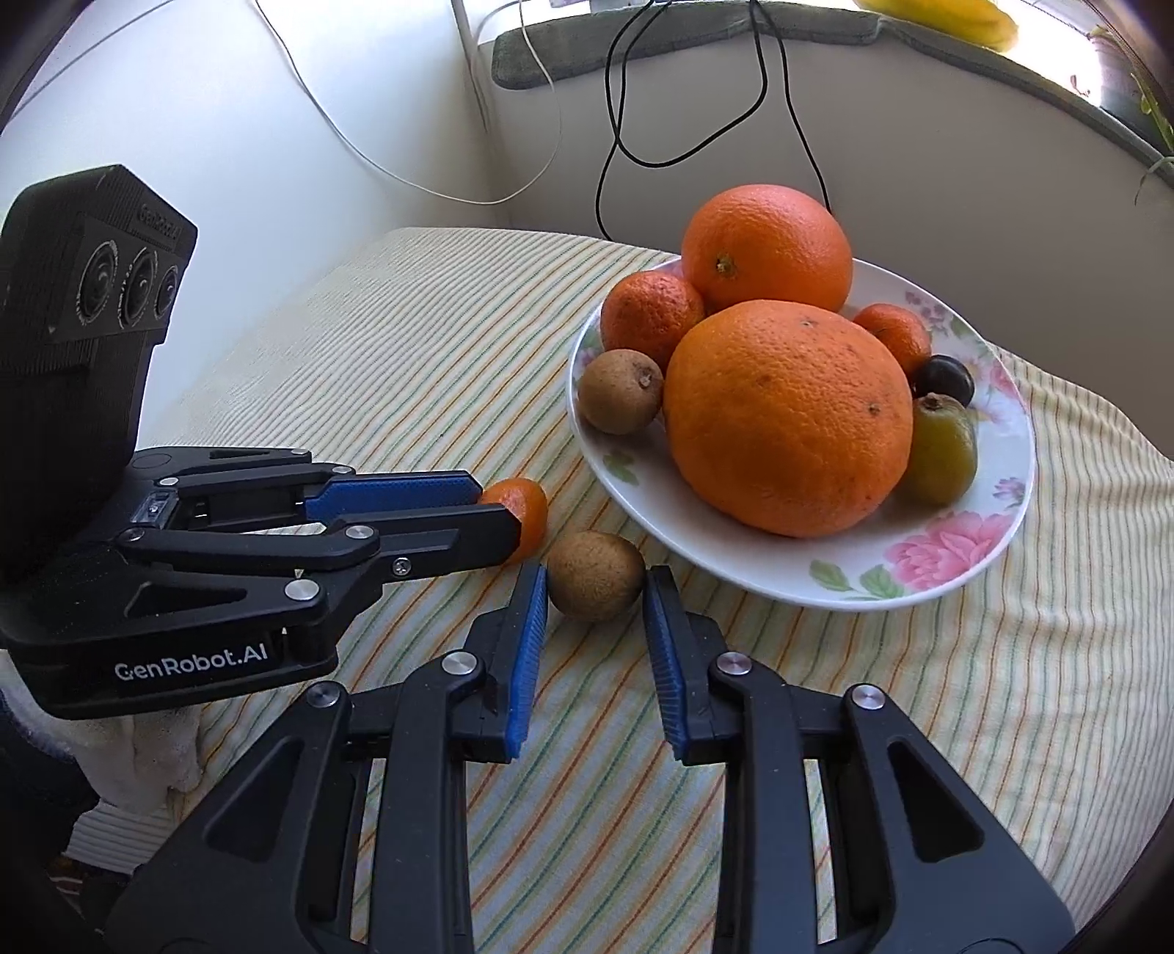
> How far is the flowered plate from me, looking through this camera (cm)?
9.9 cm.
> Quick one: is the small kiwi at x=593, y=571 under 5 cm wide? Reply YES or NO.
YES.
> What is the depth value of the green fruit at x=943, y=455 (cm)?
10.2 cm.
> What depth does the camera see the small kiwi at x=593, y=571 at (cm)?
11.0 cm.
